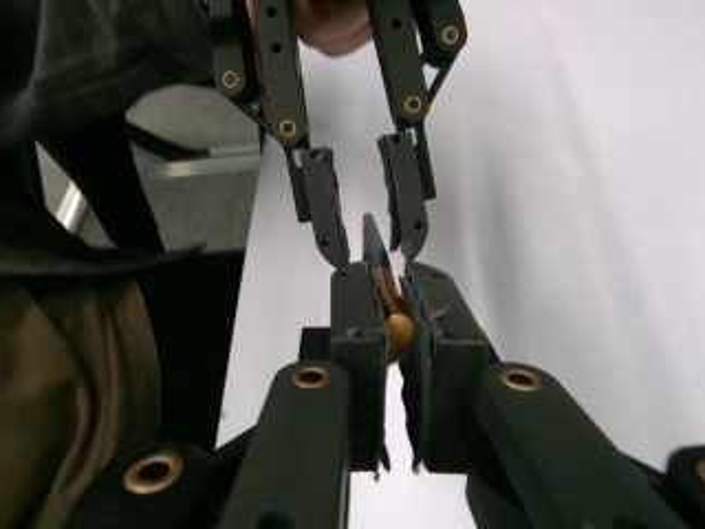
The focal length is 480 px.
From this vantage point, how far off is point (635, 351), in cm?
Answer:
Around 22.6 centimetres
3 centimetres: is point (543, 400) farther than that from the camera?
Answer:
Yep
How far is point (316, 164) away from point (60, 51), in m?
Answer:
Around 0.232 metres
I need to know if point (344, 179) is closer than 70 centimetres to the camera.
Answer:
Yep
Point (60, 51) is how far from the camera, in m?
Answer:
Around 0.282 metres
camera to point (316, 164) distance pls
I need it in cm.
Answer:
Around 15.0 centimetres
